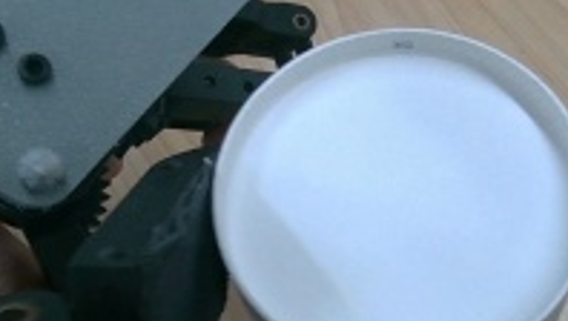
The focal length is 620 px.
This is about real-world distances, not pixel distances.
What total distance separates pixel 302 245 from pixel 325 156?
0.014 m

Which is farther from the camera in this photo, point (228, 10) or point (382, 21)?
point (382, 21)

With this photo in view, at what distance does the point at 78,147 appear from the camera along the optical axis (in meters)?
0.091

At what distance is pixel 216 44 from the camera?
0.561ft

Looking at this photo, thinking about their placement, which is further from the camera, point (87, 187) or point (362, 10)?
point (362, 10)

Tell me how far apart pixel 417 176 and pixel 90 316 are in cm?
4.5

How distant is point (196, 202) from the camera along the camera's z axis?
8.3 centimetres

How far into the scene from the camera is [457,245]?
0.081 metres

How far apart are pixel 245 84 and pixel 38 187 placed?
0.081 metres

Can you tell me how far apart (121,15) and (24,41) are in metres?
0.014

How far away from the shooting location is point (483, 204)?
83mm

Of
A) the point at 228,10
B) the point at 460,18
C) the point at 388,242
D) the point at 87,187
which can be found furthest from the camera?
the point at 460,18

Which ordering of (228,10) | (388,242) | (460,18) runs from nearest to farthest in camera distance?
(388,242) < (228,10) < (460,18)

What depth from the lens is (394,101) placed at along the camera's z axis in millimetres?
92

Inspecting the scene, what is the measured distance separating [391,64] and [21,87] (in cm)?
5.2

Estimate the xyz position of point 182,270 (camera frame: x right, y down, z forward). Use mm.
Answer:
(-12, 13, 76)

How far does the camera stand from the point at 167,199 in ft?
0.273

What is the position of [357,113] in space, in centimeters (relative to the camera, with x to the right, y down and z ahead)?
(1.1, -0.7, 9.2)

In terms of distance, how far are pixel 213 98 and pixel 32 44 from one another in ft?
0.225

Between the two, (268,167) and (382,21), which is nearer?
(268,167)

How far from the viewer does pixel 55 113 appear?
0.090 meters

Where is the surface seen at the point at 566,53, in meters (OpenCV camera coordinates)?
(0.144, -0.055, 0.302)

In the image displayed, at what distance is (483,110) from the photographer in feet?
0.292
